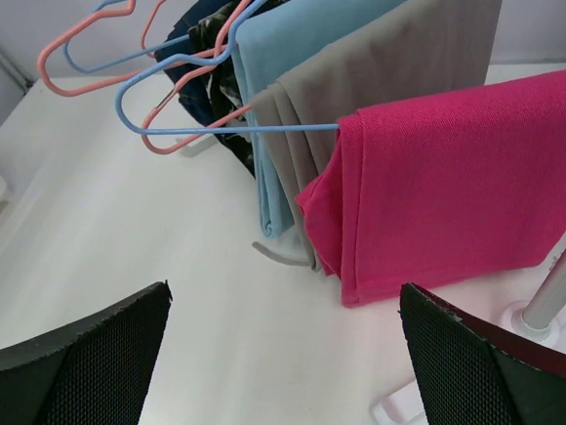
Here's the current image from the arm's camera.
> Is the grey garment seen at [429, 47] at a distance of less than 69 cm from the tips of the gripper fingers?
yes
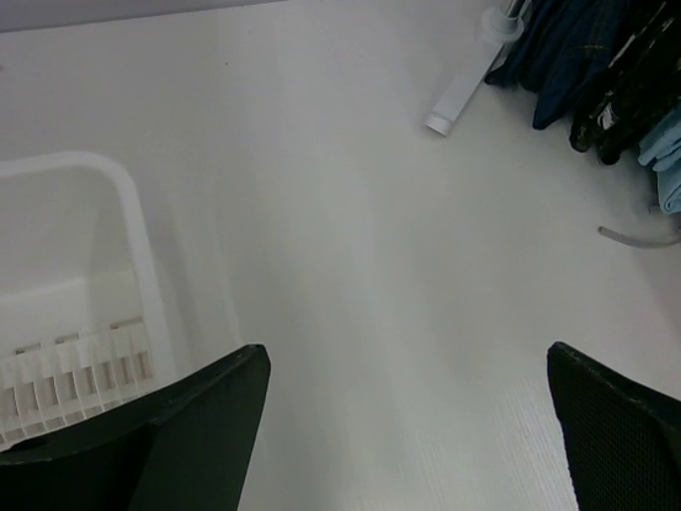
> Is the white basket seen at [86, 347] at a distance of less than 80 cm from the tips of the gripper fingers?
yes
